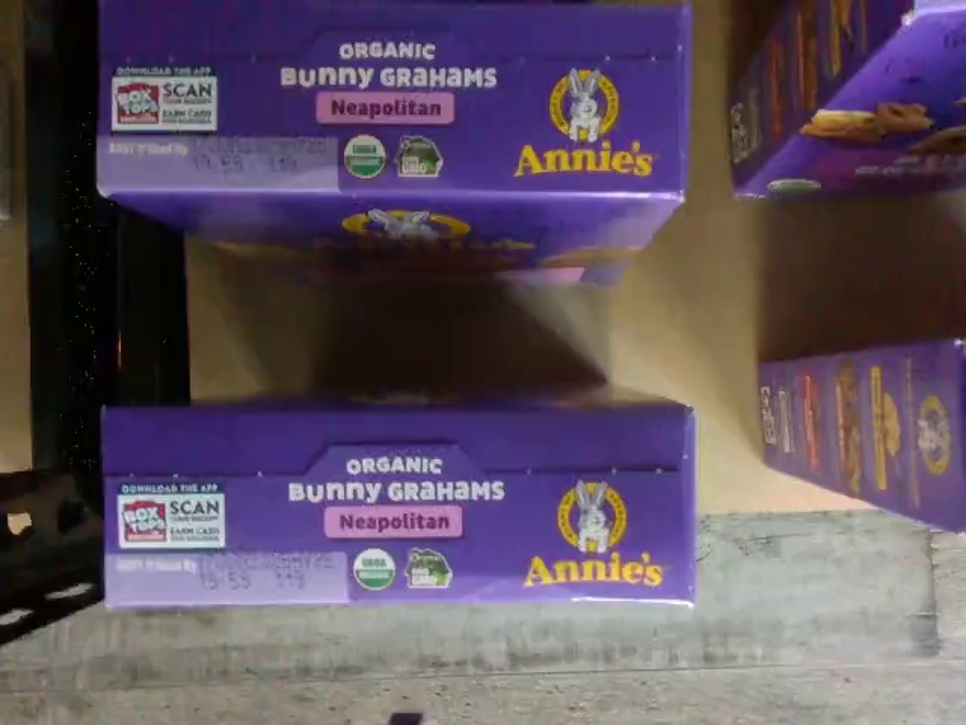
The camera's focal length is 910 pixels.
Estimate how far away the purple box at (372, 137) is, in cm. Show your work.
Real size ≈ 13.5 cm
Endpoints: (100, 131), (685, 144)
Size in pixels = √((685 - 100)² + (144 - 131)²) = 585 px
Distance from the camera = focal length · real size / size in pixels = 910 · 13.5 / 585 = 21.0 cm
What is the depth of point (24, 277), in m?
0.423
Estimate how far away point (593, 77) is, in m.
0.207
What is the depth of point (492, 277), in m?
0.340
